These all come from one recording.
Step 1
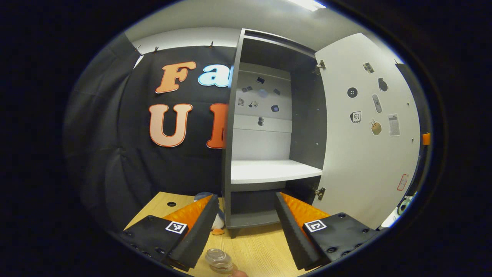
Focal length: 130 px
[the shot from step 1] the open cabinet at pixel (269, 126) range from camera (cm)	61.5
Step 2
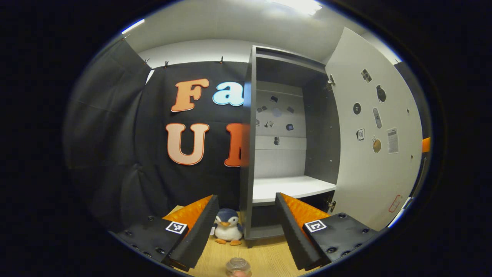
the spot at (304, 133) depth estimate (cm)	65.0
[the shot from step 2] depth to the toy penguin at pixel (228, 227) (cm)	37.6
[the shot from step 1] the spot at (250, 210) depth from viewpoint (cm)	41.7
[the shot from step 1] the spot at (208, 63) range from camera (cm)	68.2
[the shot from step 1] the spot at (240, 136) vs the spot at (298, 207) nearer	spot at (298, 207)
